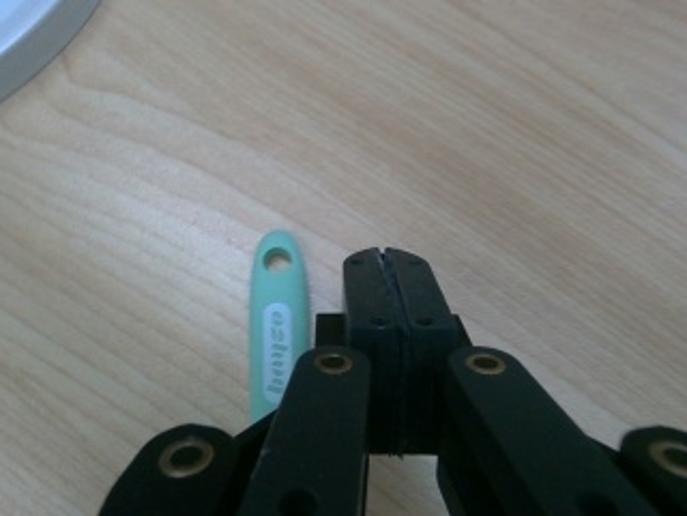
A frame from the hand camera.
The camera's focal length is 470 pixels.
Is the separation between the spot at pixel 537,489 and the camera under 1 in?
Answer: No.
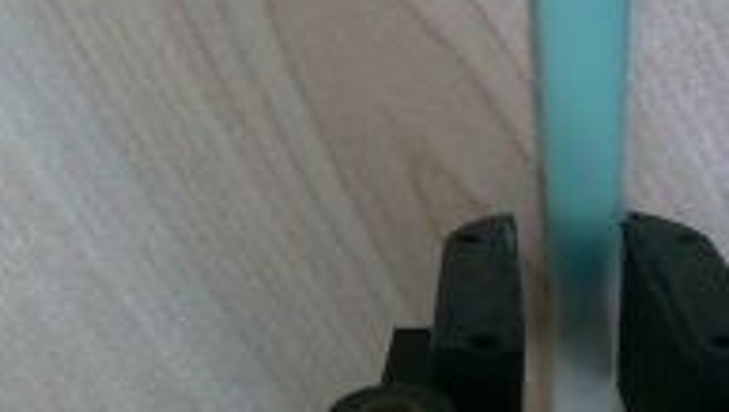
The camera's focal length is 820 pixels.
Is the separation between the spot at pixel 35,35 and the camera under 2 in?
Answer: No.
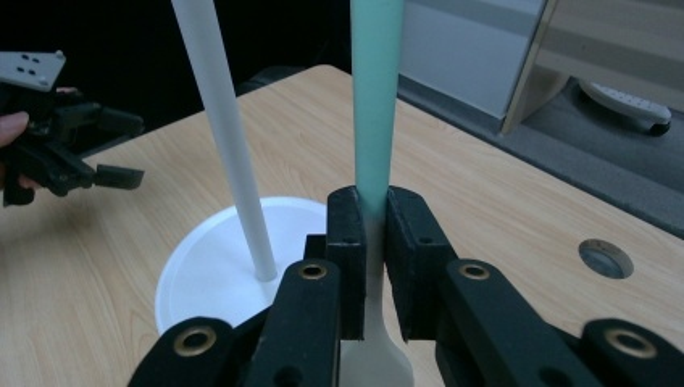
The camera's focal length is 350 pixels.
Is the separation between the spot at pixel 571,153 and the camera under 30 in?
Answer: No.
